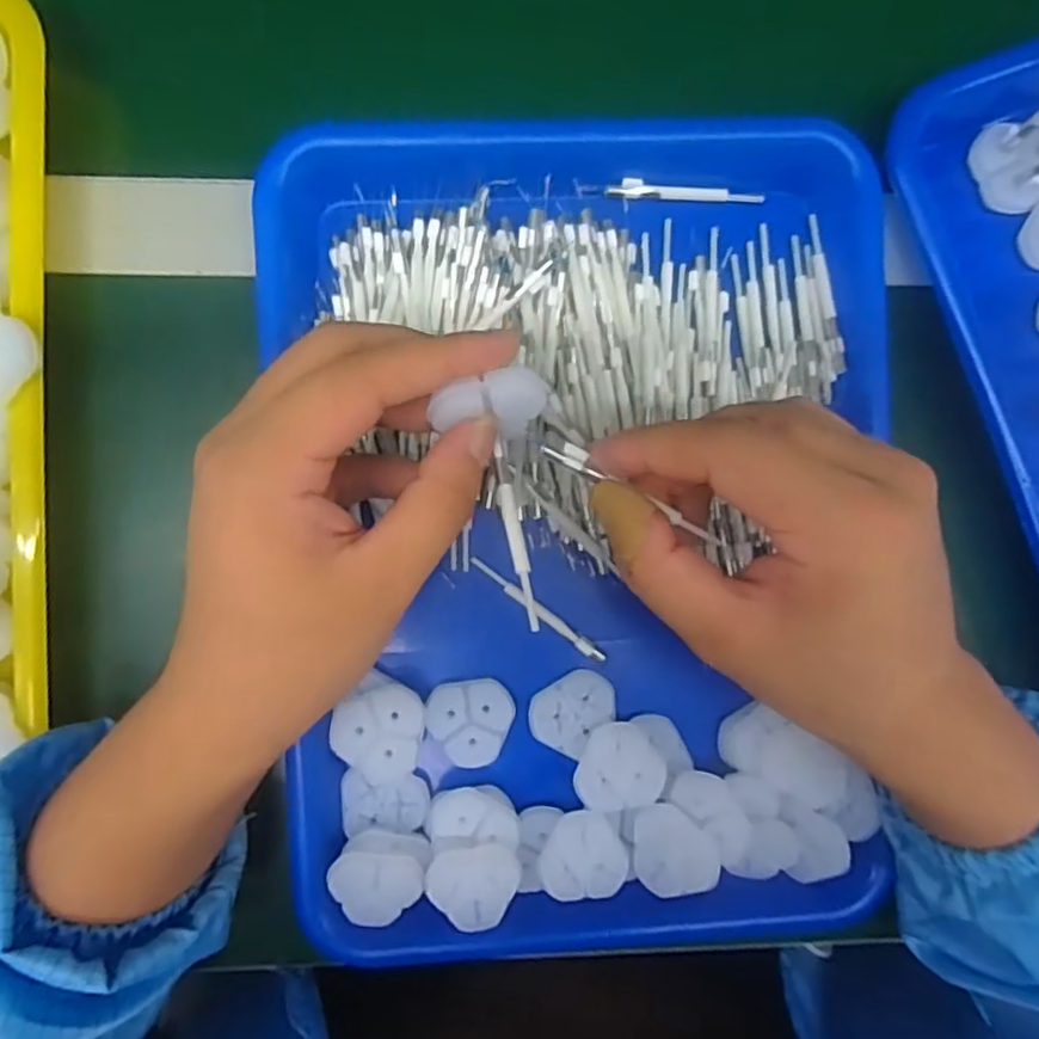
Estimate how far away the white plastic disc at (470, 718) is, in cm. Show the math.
Endpoints: (424, 717), (515, 717)
Physical size ≈ 3.9 cm
Size in the image = 515 − 424 = 91 px
Focal length ≈ 720 px
Distance = focal length × physical size / size in the image = 720 × 3.9 / 91 = 30.9 cm
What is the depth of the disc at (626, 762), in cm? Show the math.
Endpoints: (574, 772), (667, 772)
Physical size ≈ 4.0 cm
Size in the image = 667 − 574 = 93 px
Distance = focal length × physical size / size in the image = 720 × 4.0 / 93 = 31.0 cm
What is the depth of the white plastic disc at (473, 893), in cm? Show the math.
Endpoints: (425, 882), (520, 882)
Physical size ≈ 3.9 cm
Size in the image = 520 − 425 = 95 px
Distance = focal length × physical size / size in the image = 720 × 3.9 / 95 = 29.6 cm
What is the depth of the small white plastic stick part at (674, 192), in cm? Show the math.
Endpoints: (605, 188), (764, 196)
Physical size ≈ 6.7 cm
Size in the image = √((764 − 605)² + (196 − 188)²) = 159 px
Distance = focal length × physical size / size in the image = 720 × 6.7 / 159 = 30.3 cm
